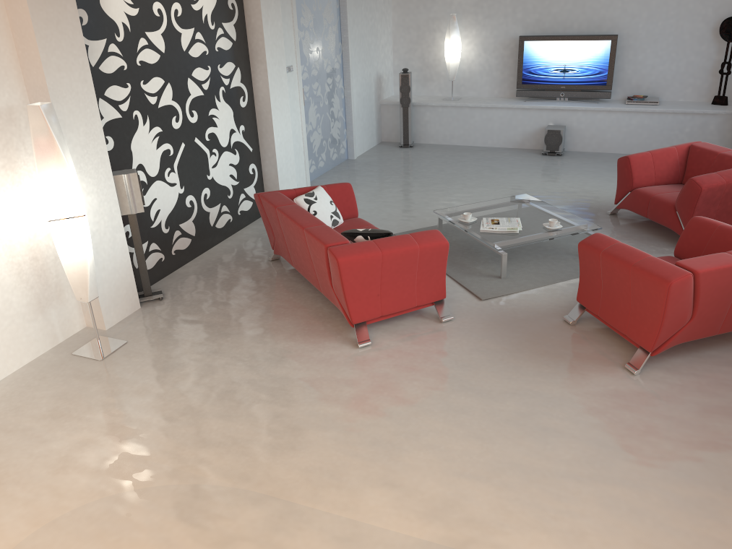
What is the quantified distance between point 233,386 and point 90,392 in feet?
3.11

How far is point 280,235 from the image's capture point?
550 cm

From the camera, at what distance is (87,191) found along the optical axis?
466cm

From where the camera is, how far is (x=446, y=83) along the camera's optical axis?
10.3 m

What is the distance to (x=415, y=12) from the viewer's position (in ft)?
33.0

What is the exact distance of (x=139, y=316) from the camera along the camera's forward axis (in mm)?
5184

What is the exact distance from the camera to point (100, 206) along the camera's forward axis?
478cm

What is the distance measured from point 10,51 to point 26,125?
47 cm

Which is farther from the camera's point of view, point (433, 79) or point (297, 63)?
point (433, 79)

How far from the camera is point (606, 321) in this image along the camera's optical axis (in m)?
4.50

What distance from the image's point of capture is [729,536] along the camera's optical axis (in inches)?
116

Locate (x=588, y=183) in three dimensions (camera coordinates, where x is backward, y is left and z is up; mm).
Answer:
(-7922, -2751, 1121)

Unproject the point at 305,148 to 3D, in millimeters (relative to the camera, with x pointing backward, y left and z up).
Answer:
(-8030, 761, 1580)

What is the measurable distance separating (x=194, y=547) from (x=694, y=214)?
499 centimetres

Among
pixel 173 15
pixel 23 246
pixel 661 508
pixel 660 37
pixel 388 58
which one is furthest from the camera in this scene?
pixel 388 58

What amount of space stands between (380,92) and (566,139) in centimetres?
295

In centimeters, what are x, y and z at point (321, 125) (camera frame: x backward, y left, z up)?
(-860, 60, 200)

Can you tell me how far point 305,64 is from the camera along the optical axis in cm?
799

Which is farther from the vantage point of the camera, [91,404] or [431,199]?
[431,199]

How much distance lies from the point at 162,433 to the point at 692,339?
3.41 metres

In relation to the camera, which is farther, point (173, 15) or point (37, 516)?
point (173, 15)

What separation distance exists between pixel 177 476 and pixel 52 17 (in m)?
3.06

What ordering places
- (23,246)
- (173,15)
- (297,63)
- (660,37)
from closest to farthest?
(23,246) → (173,15) → (297,63) → (660,37)
